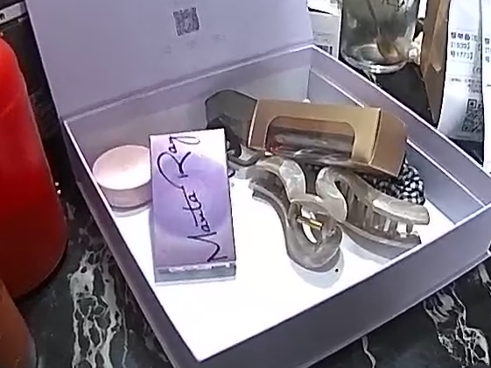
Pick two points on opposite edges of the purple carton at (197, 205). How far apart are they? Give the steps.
True size ≈ 5.0 cm
Opposite edges: (151, 210), (231, 203)
Size in pixels = sqrt((231 - 151)^2 + (210 - 203)^2) = 80 px
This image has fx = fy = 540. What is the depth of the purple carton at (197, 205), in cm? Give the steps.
Depth = focal length * true size / size in pixels = 540 * 5.0 / 80 = 33.8 cm
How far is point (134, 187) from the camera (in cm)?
36.9
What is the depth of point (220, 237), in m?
0.330
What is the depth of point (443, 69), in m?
0.409
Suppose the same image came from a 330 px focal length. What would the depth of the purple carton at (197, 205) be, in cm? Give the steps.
Depth = focal length * true size / size in pixels = 330 * 5.0 / 80 = 20.6 cm
